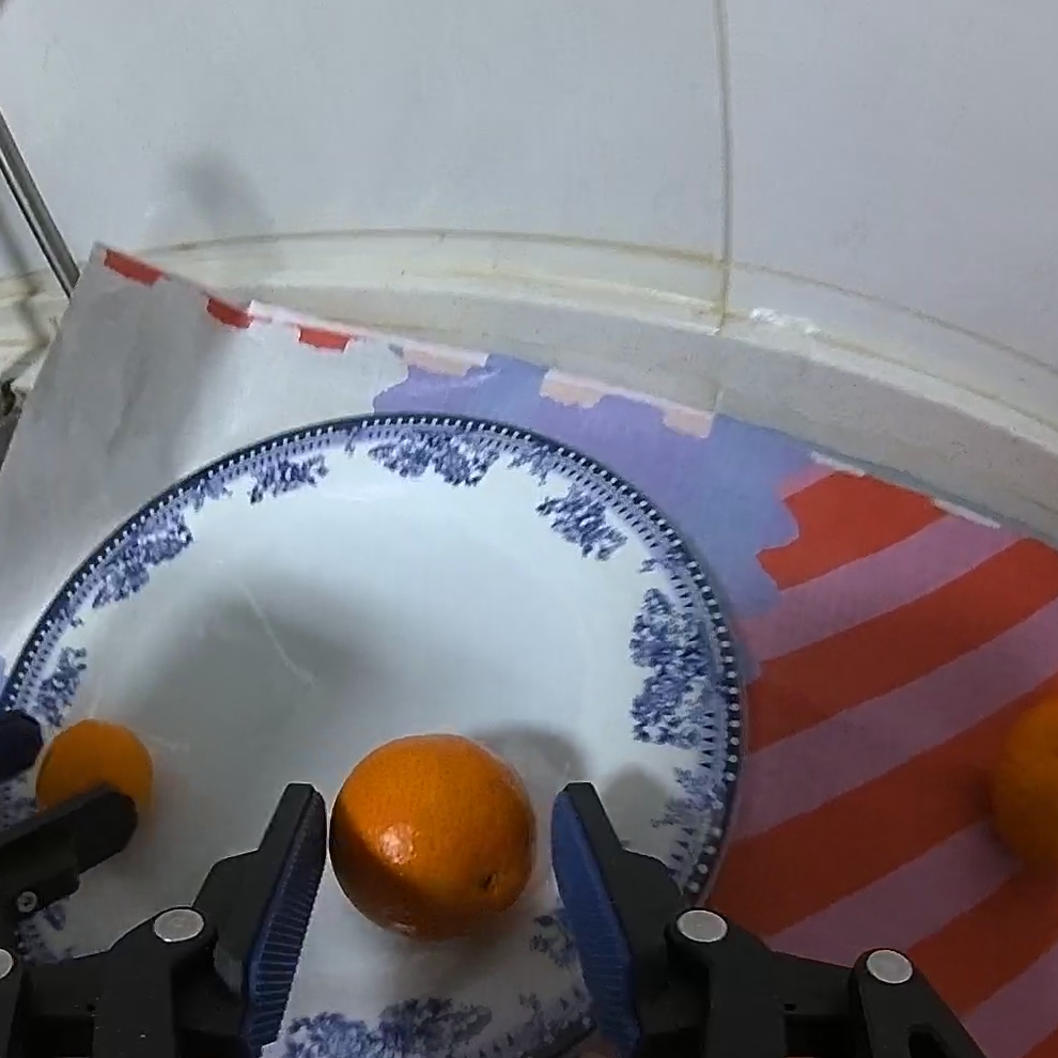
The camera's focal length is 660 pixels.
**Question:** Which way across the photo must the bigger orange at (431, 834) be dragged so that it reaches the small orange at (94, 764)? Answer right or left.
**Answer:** left

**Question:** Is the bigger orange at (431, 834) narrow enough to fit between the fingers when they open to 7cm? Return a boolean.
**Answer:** true

